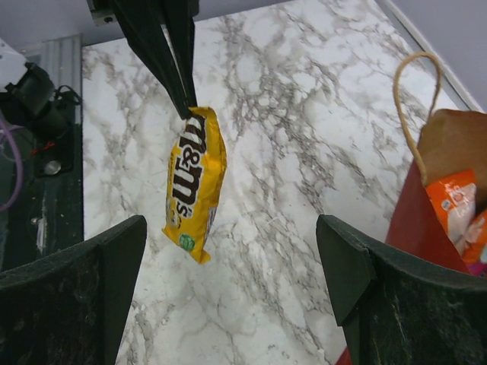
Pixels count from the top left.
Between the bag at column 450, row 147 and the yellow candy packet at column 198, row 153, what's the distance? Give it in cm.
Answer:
28.0 centimeters
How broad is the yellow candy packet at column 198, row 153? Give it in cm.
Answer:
4.1 centimeters
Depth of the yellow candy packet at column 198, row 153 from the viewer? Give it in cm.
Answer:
20.9 centimeters
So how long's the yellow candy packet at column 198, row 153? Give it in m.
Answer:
0.108 meters
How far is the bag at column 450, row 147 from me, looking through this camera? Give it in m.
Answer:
0.321 meters
